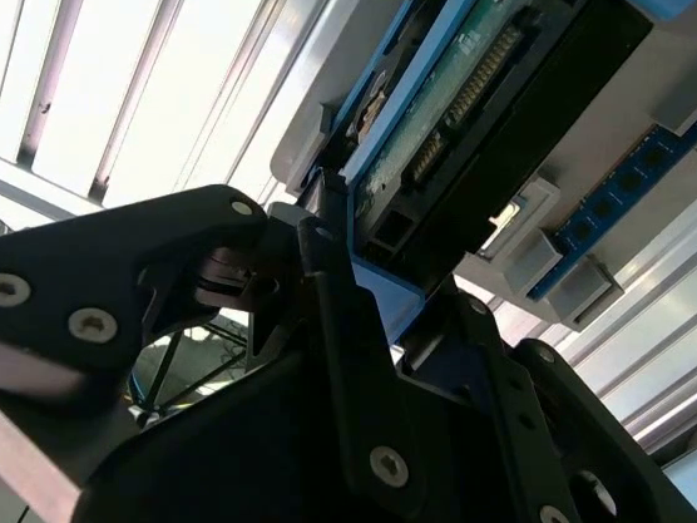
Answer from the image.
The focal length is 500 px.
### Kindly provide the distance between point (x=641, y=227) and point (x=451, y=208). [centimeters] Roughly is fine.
22 centimetres

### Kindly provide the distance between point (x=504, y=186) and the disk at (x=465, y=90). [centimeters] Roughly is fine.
2 centimetres

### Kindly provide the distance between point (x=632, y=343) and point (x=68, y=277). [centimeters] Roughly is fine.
36 centimetres

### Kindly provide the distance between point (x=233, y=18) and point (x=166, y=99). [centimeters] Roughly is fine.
5 centimetres

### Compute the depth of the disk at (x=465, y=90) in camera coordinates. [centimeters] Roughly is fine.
11 centimetres

